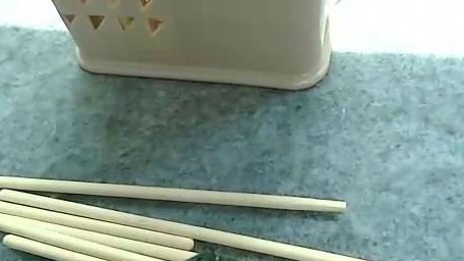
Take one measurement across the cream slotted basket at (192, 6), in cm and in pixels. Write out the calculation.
Real span ≈ 13.1 cm
Opposite edges: (58, 10), (326, 10)
Span in the image = 326 − 58 = 268 px
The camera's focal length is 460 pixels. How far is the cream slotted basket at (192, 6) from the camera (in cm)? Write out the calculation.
Depth = focal length × real span ÷ span in the image = 460 × 13.1 ÷ 268 = 22.5 cm
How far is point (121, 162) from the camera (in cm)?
22.3
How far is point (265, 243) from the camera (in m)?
0.19
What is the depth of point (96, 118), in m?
0.24
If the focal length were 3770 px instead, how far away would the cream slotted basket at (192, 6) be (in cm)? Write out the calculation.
Depth = focal length × real span ÷ span in the image = 3770 × 13.1 ÷ 268 = 184.3 cm
